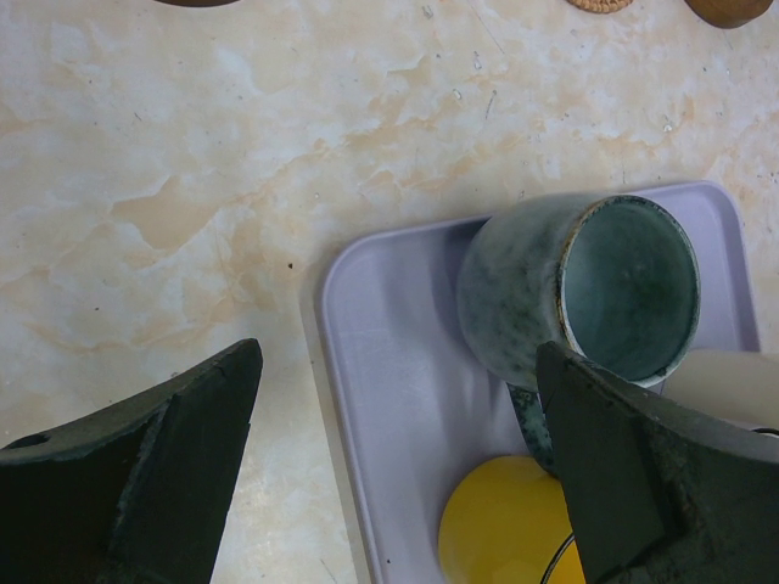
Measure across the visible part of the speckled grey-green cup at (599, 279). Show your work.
Physical span ≈ 10.1 cm
Opposite edges: (492, 370), (672, 219)
Span in the image = √((672 - 492)² + (370 - 219)²) = 235 px
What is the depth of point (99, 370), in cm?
19.7
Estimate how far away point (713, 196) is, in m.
0.331
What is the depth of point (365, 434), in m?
0.237
